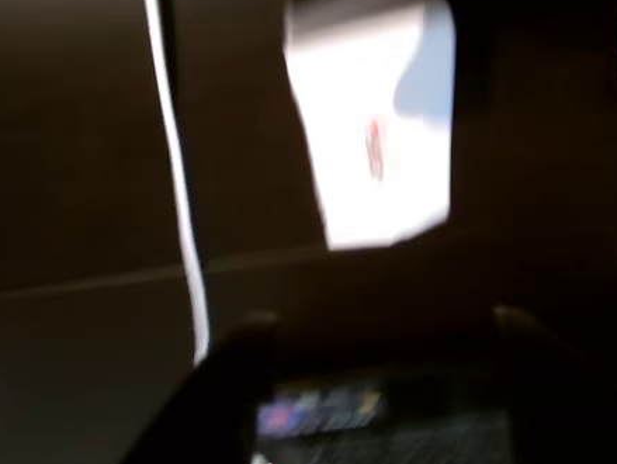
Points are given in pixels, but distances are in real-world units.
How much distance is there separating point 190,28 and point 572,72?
0.195m

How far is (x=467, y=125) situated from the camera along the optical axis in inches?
7.11

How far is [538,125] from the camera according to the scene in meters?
0.179

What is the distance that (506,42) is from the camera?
0.166 metres

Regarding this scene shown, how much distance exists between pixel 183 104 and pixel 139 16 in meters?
0.044

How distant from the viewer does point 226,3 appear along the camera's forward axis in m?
0.168

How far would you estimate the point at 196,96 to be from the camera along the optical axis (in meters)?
0.184

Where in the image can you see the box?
(374,121)

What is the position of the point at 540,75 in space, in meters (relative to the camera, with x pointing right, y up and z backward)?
(0.119, 0.080, -0.170)

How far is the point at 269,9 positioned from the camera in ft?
0.550

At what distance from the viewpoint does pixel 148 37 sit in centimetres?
17.5

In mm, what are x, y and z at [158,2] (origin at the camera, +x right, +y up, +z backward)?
(-73, 112, -170)

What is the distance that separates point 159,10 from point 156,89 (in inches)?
1.45

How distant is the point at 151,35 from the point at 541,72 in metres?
0.199

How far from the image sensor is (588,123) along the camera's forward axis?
0.580ft
